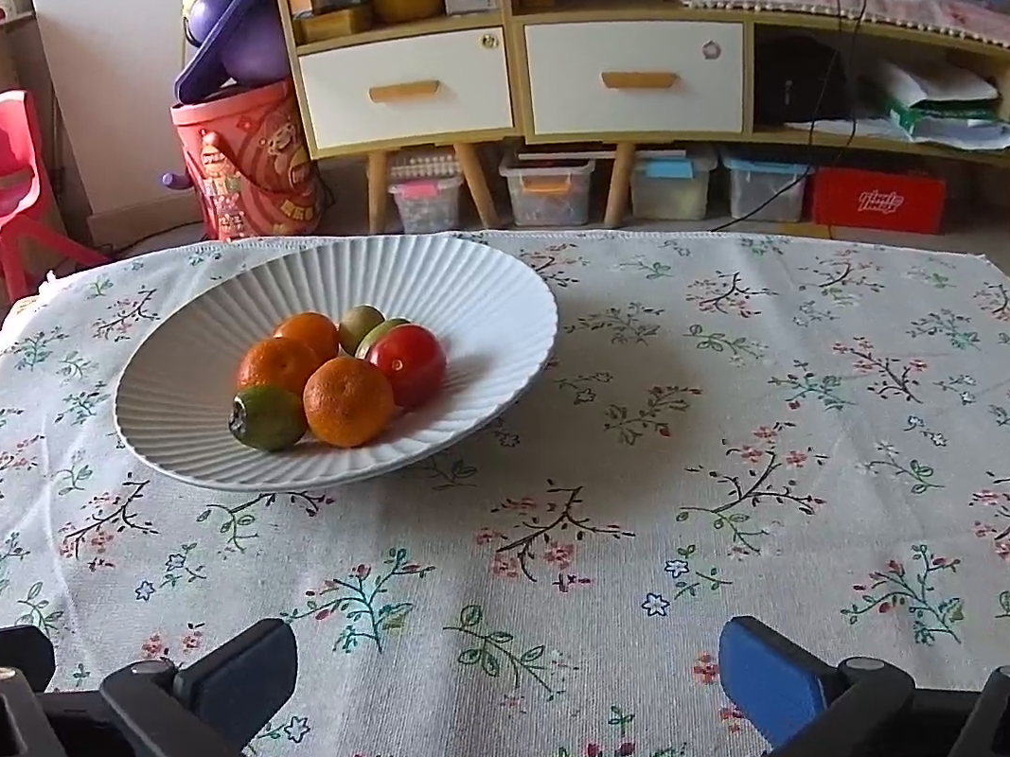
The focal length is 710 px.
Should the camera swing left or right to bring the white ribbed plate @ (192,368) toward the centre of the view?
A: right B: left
B: left
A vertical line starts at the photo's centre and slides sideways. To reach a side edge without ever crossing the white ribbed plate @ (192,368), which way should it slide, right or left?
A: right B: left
A: right
